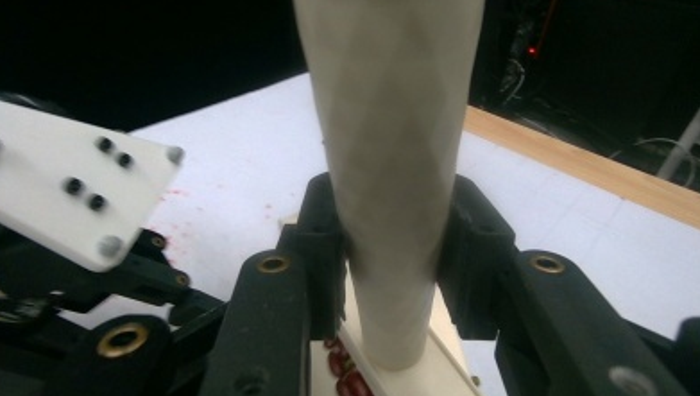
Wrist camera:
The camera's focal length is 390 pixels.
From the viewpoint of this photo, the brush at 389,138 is 2.4 inches away.
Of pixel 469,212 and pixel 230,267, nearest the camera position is pixel 469,212.
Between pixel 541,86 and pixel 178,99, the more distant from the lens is pixel 541,86.
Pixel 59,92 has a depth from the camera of 34.1 inches.
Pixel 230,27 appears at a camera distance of 43.2 inches.
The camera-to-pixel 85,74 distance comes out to 34.9 inches.
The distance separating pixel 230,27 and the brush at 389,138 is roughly 46.9 inches.
